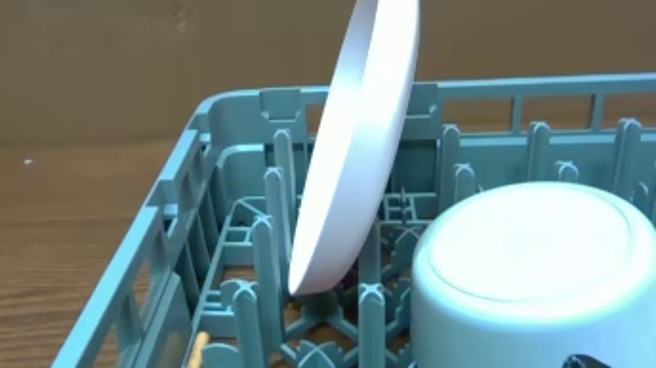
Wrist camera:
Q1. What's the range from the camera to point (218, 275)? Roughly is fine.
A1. 0.40 m

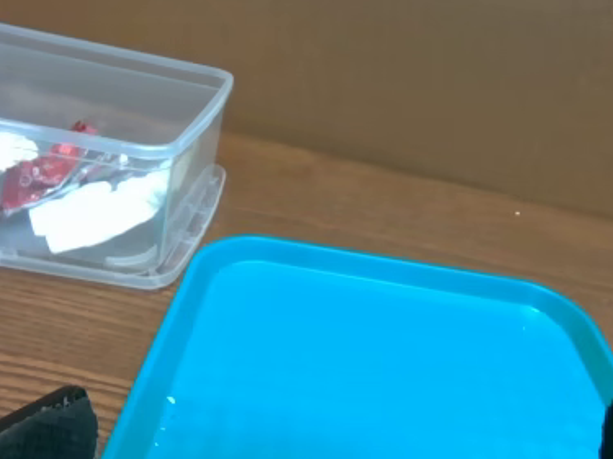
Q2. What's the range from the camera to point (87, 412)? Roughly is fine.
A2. 0.10 m

